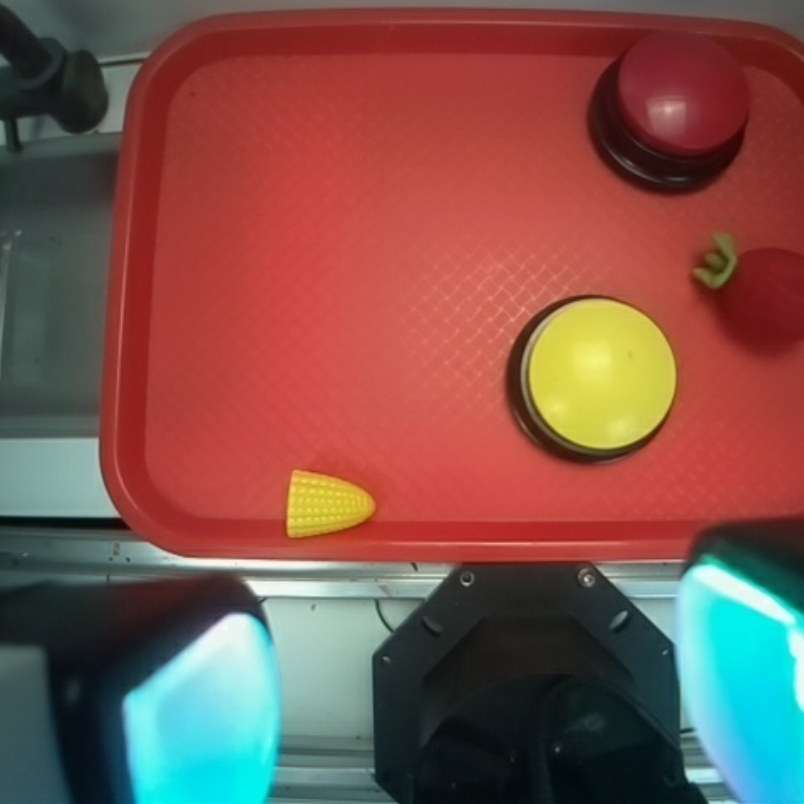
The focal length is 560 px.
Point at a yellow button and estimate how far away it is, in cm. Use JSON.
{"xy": [598, 374], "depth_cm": 25.6}
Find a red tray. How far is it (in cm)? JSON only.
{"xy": [310, 252], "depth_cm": 29.2}
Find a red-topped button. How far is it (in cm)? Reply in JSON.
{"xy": [674, 101], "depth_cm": 26.4}
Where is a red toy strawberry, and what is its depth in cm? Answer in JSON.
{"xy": [773, 295], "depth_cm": 25.7}
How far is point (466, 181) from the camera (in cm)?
29.7
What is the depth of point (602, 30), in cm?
29.1
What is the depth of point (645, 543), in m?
0.27
